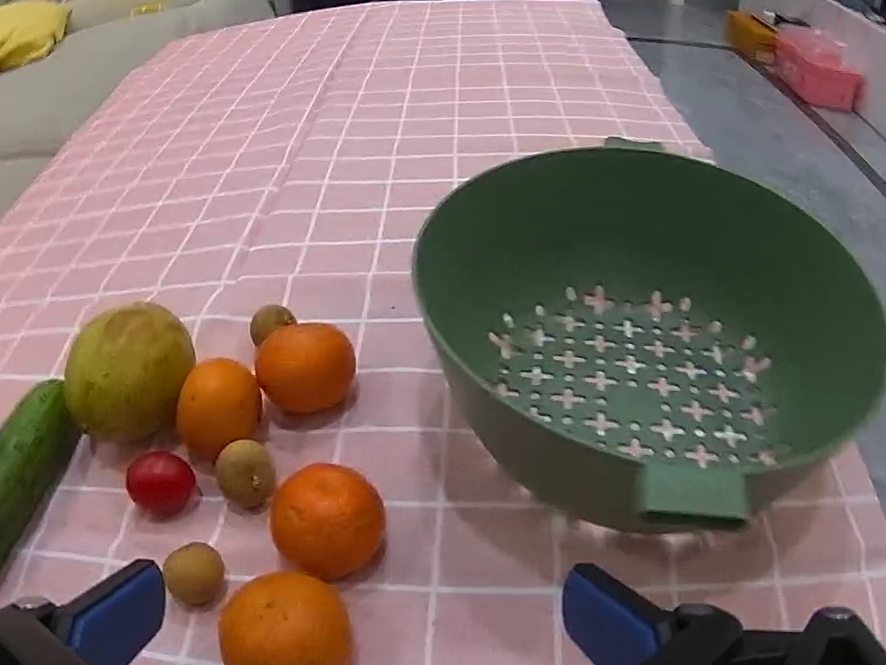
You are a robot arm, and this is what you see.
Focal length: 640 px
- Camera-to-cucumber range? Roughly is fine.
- Around 274 millimetres
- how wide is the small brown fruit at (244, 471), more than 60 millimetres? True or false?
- False
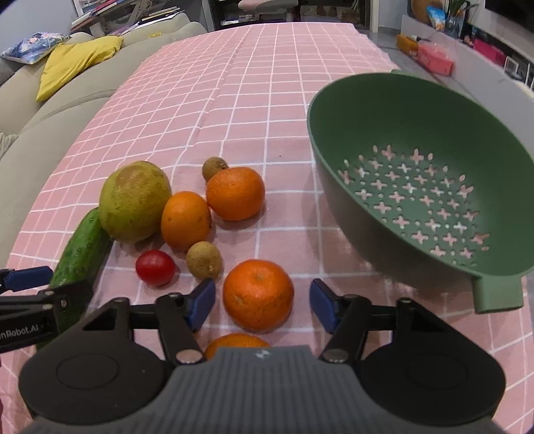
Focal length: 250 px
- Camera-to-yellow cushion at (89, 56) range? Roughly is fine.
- Around 719 millimetres
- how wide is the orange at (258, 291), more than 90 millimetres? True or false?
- False
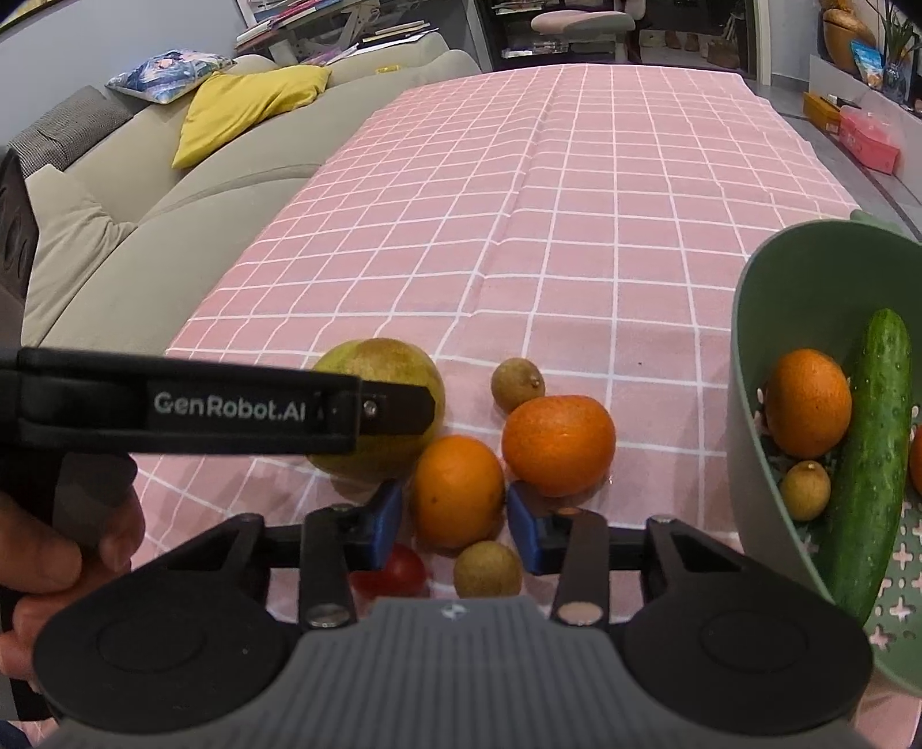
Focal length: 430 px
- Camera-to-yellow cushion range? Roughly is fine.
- Around 887 millimetres
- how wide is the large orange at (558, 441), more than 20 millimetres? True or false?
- True
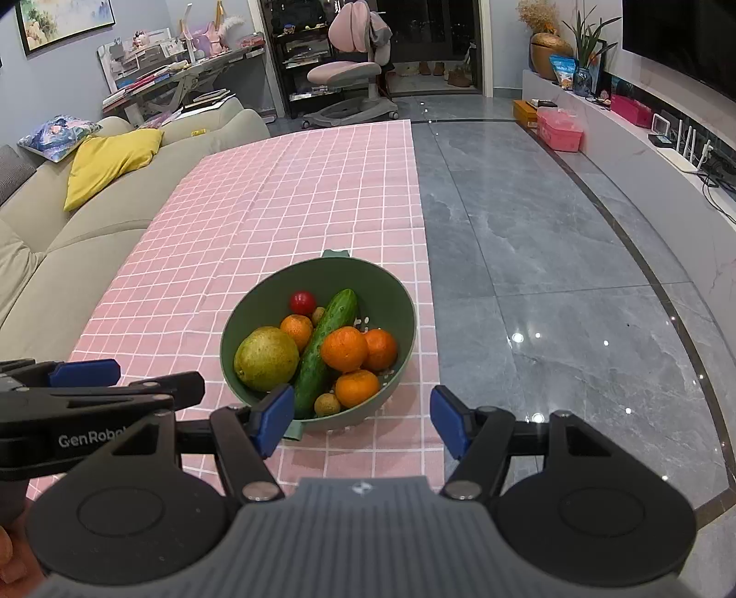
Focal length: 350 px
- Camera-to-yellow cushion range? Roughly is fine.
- Around 1022 millimetres
